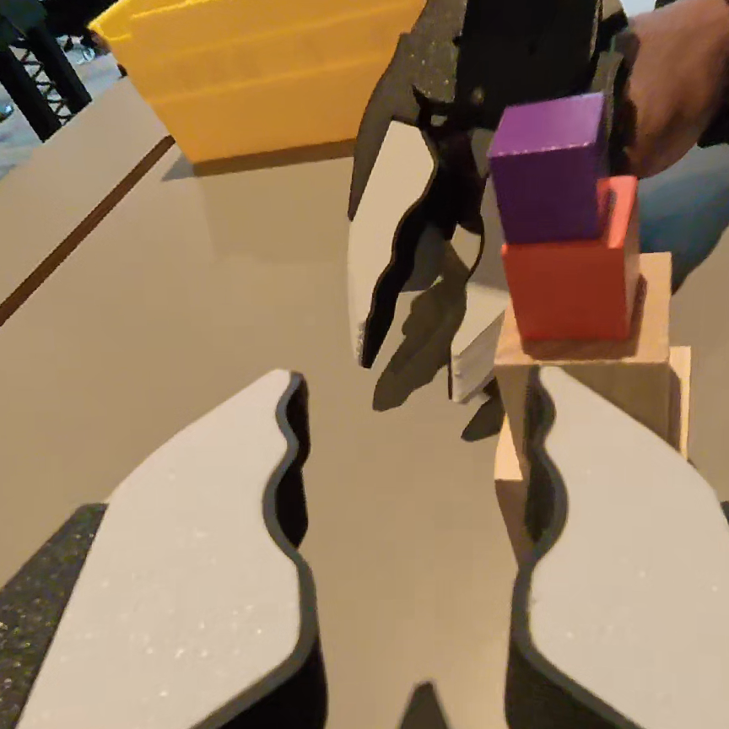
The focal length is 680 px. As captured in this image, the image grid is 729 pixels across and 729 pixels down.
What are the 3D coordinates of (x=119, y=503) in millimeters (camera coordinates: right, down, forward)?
(-33, 19, 94)

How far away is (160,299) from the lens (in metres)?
0.41

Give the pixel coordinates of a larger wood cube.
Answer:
(514, 467)

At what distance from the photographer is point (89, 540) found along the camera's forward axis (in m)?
0.09

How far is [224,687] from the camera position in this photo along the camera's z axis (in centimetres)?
6.7

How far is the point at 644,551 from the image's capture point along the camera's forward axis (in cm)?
8.2

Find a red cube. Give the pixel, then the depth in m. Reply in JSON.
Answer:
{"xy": [571, 288], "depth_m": 0.144}

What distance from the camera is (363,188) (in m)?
0.27

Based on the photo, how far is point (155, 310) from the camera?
1.327ft

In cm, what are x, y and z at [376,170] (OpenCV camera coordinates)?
(0.6, -7.3, 27.0)

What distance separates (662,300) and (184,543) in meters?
0.12

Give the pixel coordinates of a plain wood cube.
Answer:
[591,373]

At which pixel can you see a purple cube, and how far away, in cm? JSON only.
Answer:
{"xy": [549, 170], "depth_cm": 13.0}

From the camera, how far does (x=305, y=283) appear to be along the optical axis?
14.77 inches

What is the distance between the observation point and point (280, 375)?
12.6 cm
